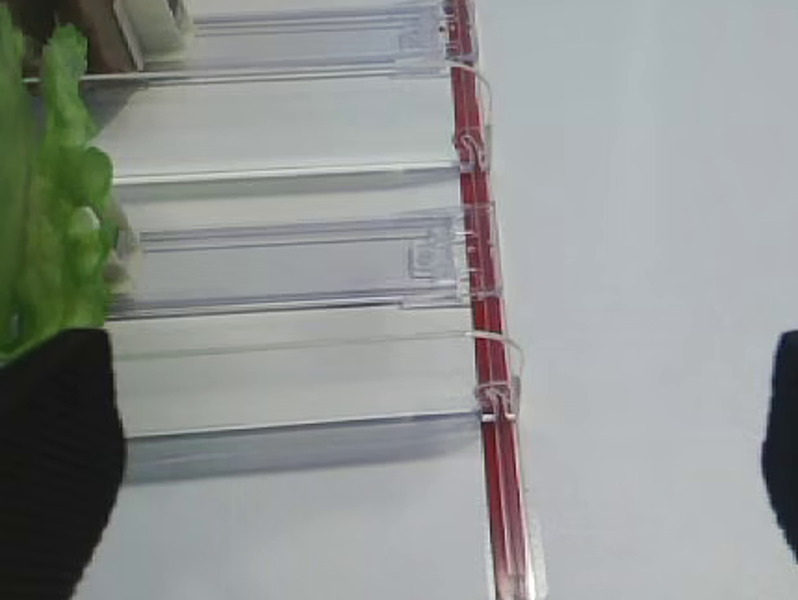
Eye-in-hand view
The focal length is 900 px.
With respect to the gripper tips, the lateral displacement of the red strip is eighteen millimetres right.
From the end effector fingertips to the green lettuce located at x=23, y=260 it is one hundred eighty millimetres.
Looking down the gripper's axis, the fingertips are behind the red strip by one hundred thirty-seven millimetres.
